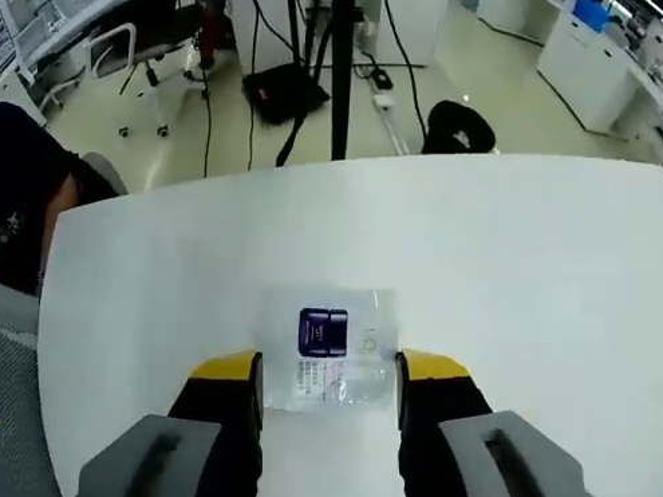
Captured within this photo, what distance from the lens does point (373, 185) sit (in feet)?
0.744

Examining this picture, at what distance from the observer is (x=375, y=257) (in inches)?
7.98

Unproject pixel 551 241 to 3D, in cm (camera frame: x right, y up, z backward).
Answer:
(20.8, 0.3, -21.0)

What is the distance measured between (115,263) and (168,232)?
0.198 feet

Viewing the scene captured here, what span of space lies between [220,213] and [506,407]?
0.271 m

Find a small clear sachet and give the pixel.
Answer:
(330,363)

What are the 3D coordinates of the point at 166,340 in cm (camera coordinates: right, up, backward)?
(-11.9, -6.9, -17.4)

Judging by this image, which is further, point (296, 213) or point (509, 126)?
point (509, 126)

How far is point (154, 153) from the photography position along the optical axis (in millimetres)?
1216

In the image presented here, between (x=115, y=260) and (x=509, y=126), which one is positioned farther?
(x=509, y=126)

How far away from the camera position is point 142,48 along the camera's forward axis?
864 mm

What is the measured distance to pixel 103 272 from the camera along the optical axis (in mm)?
191

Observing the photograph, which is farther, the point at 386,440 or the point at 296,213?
the point at 296,213

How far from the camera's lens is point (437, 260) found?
20.2 cm

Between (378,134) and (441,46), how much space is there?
1311 mm

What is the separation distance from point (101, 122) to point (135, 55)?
2.760 ft

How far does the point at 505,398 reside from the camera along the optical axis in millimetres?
160

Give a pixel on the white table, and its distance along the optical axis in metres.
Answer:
[501,264], 0.201 metres

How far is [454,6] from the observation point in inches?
89.65
